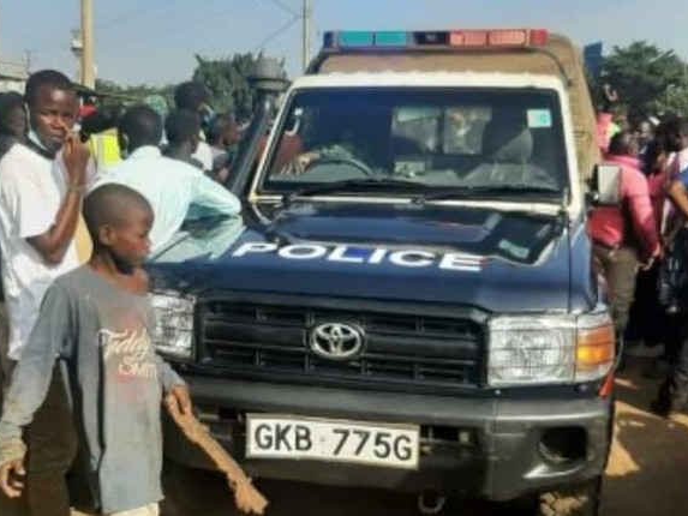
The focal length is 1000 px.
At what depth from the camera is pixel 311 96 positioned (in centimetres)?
503

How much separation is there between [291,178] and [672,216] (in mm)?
3529

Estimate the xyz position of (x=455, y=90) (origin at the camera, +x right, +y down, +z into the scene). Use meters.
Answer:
(0.54, -0.81, 4.86)

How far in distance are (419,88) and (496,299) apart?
1.80 metres

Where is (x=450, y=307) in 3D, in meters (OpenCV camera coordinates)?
(0.36, 0.17, 3.37)

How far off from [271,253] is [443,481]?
1040mm

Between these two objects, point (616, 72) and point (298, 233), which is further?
point (616, 72)

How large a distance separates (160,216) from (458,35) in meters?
2.45

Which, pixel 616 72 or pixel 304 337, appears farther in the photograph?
pixel 616 72

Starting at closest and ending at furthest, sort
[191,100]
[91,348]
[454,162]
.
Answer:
[91,348]
[454,162]
[191,100]

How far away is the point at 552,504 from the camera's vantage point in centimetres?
377

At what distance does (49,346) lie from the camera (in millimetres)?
2809

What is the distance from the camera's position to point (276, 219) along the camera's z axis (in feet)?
14.1

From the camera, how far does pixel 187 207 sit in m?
4.29

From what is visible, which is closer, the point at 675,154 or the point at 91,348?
the point at 91,348

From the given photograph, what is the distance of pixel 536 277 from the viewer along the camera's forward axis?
11.6 ft

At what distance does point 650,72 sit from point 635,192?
65106 millimetres

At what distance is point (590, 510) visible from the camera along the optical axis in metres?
3.79

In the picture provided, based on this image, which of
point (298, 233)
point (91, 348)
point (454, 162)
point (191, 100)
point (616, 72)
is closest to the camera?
point (91, 348)

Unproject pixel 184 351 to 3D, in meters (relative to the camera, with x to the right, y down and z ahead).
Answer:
(-0.58, 0.34, 3.61)

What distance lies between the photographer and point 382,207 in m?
4.44

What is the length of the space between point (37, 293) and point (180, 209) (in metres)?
0.77

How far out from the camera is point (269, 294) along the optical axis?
11.5ft
